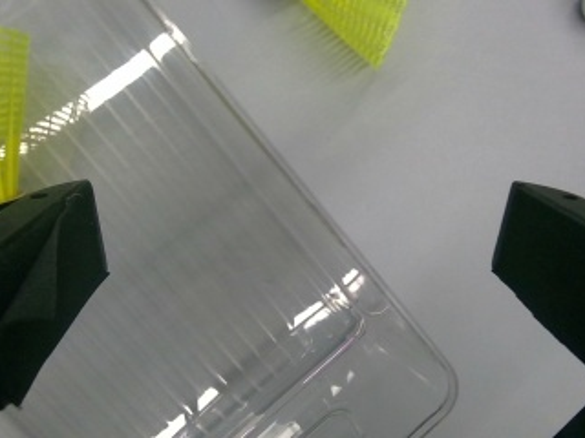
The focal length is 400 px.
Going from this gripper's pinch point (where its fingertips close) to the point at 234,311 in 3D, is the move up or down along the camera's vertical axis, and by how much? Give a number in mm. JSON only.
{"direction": "down", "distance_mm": 48}

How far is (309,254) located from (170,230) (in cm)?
6.5

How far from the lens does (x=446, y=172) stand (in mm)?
202

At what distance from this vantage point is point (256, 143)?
184 millimetres

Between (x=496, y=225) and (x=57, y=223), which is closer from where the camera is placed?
(x=57, y=223)

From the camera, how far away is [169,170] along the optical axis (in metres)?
0.178

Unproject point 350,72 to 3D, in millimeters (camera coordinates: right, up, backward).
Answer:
(28, 71, -192)

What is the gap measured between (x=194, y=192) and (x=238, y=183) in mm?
20

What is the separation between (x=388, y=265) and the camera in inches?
7.79

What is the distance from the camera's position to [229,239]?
183 mm

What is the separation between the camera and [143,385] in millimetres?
178

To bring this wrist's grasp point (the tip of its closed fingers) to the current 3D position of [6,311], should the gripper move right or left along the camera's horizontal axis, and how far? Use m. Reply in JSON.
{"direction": "left", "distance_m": 0.046}

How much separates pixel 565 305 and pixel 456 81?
0.518 ft

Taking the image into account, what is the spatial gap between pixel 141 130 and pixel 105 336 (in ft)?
0.308

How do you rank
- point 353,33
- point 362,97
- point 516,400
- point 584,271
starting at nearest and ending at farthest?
1. point 584,271
2. point 353,33
3. point 362,97
4. point 516,400

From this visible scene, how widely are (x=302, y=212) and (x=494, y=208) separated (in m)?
0.102

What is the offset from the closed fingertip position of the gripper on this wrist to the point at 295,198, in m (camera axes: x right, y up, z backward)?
(-0.001, 0.005, -0.081)

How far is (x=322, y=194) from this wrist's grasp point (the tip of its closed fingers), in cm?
8.4

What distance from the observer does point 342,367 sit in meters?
0.195

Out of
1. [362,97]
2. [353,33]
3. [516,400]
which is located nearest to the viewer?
[353,33]

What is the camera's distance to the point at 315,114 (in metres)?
0.189

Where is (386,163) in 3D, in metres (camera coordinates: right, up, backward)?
(0.046, 0.027, -0.196)

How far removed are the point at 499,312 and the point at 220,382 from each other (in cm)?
14.7

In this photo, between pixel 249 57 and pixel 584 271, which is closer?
pixel 584 271

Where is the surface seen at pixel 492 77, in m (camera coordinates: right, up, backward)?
(0.103, 0.073, -0.206)

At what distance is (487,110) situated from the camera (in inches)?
8.09
